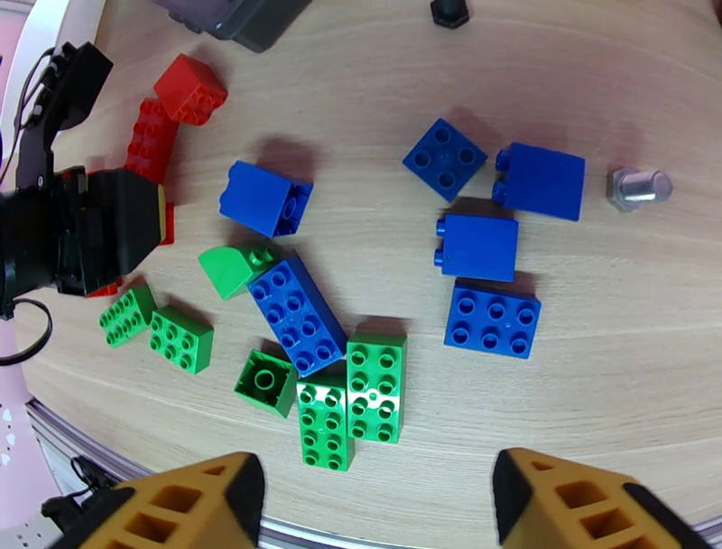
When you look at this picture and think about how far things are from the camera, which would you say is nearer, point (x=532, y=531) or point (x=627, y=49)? Point (x=532, y=531)
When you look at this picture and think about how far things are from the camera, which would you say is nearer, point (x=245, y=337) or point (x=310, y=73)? Point (x=310, y=73)
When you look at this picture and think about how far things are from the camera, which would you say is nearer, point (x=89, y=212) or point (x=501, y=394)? Point (x=89, y=212)
